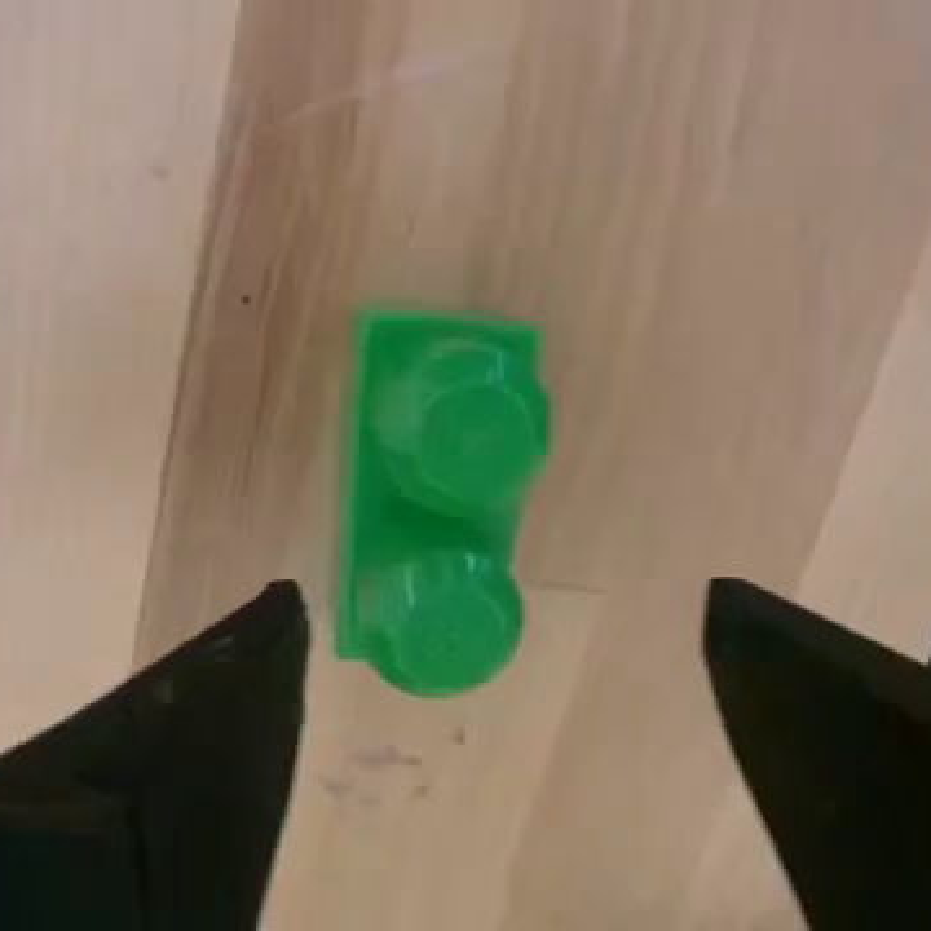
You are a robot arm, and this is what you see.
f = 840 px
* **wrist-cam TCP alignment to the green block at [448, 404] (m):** 0.007 left, then 0.024 up
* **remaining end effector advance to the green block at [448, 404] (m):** 0.018
